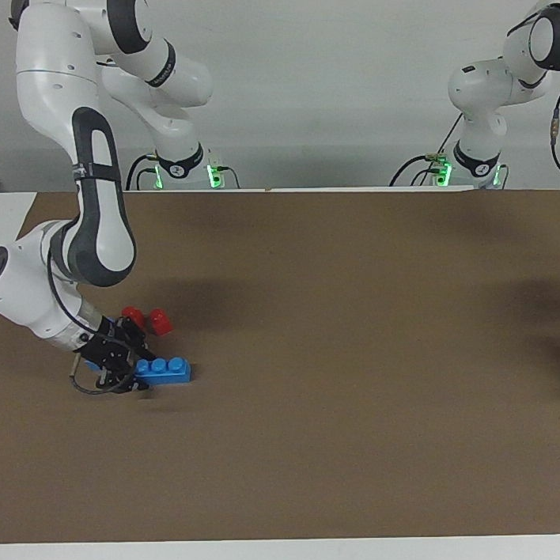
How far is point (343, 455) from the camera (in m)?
0.863
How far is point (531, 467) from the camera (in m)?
0.854
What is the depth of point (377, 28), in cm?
154.0
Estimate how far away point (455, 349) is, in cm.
99.1
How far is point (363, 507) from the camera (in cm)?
81.4
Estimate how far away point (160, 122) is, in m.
1.178
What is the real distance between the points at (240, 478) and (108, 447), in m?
0.244
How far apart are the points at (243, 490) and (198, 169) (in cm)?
84.6
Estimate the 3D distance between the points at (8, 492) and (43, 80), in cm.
66.5
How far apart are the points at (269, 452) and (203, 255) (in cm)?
48.2
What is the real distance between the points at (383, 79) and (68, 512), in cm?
152.7
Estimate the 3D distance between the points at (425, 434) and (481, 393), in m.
0.143
